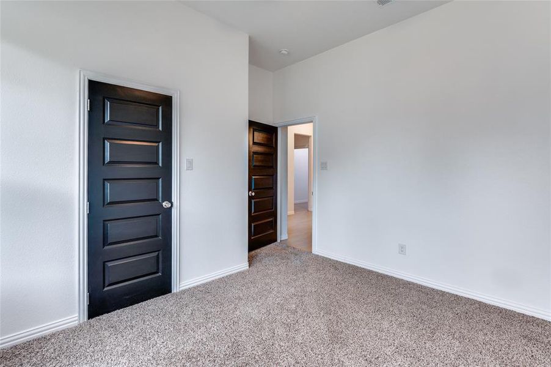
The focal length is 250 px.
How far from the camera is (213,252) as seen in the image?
301 cm

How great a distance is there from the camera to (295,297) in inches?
99.7

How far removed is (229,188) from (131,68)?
159 centimetres

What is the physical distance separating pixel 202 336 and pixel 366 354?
3.92 ft

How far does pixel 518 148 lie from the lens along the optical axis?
229 centimetres

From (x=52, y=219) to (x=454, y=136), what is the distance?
374 cm

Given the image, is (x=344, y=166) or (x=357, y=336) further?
(x=344, y=166)

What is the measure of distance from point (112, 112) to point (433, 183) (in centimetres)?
327

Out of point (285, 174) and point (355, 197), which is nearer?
point (355, 197)

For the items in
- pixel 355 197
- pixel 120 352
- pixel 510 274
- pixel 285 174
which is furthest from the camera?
pixel 285 174

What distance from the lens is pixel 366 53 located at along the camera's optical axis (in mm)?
3307

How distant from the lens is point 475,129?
2510 mm

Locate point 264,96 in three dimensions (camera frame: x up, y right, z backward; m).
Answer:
(1.51, -0.20, -4.42)

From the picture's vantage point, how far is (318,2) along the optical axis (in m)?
2.62

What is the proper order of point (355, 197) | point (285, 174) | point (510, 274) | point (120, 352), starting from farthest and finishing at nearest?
point (285, 174), point (355, 197), point (510, 274), point (120, 352)

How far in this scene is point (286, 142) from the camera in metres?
4.66

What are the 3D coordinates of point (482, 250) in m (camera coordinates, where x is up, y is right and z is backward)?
(-0.66, 2.04, -2.49)

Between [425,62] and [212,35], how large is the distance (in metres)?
2.42

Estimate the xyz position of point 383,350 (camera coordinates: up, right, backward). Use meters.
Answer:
(-1.17, 0.76, -1.78)

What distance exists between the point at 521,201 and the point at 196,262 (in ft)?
10.6

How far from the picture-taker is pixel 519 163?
2.29 m

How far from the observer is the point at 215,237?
303 centimetres

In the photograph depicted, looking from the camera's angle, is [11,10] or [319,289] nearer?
[11,10]
